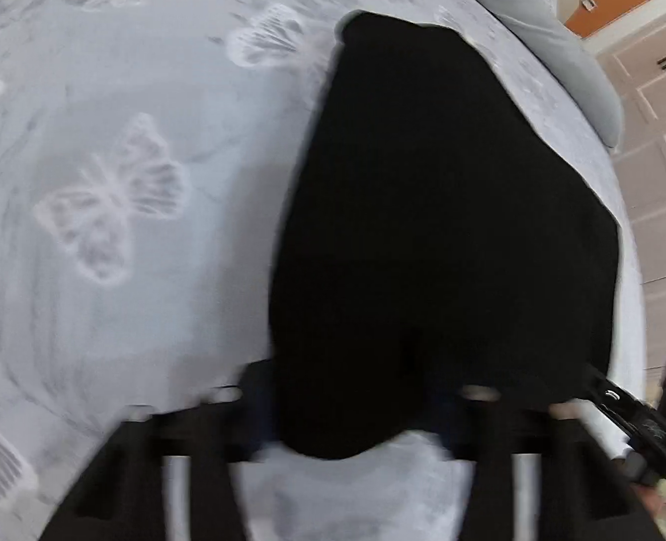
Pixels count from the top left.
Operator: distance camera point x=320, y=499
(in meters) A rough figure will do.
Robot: 0.12
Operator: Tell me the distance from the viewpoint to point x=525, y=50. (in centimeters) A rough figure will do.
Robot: 51
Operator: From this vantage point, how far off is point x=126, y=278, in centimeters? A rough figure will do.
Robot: 10
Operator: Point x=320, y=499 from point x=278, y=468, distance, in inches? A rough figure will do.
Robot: 1
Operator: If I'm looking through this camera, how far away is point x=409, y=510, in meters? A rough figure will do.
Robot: 0.13
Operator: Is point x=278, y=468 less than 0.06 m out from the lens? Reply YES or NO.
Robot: NO
